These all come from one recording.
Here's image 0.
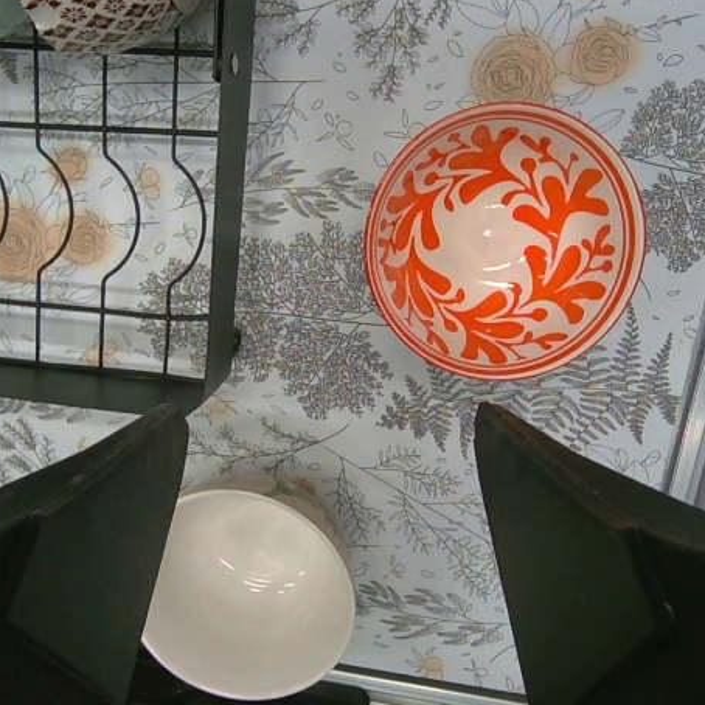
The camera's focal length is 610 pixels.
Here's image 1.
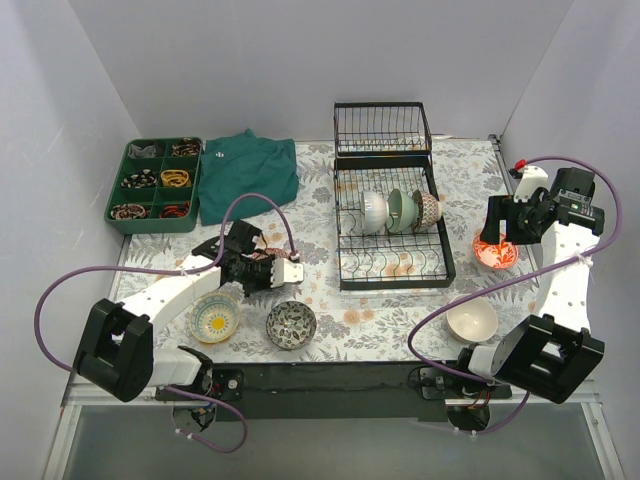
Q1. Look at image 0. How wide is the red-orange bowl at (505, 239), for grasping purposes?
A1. 11 cm

